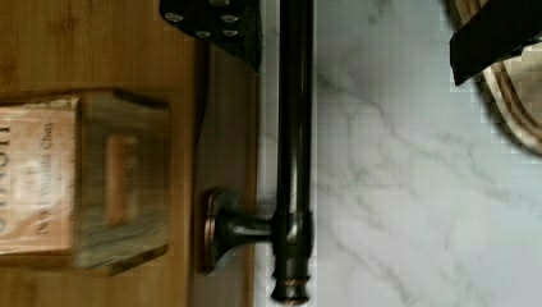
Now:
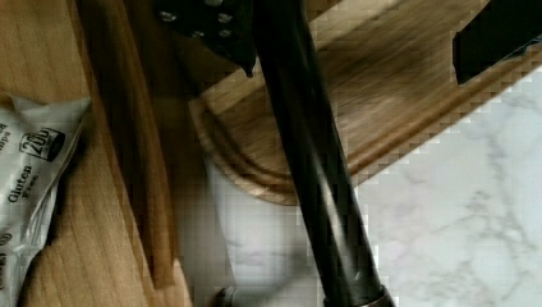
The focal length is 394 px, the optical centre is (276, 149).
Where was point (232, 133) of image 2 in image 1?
[518, 93]
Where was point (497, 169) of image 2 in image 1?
out of view
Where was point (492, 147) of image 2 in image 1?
out of view
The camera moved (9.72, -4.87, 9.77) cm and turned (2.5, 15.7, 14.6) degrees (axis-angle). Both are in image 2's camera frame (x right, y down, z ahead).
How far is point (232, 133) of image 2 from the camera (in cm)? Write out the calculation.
Match in image 1: (518, 93)
Lens distortion: small
Corrected for the turn = (518, 93) rotated by (-2.5, -15.7, -14.6) degrees = (371, 76)
Parallax in x = 371 - 232 = 139 px
Pixels from centre = 371 - 276 = 95 px
Depth = (focal length * move right - pixels from centre * move ahead) / parallax = (394 * 9.72 - 95 * 9.77) / 139 = (3829.68 - 928.15) / 139 = 2901.53 / 139 = 20.9 cm
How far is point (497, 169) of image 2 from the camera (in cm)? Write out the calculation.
Match in image 1: out of view, so can't triangulate
Estimated depth: about 23.0 cm
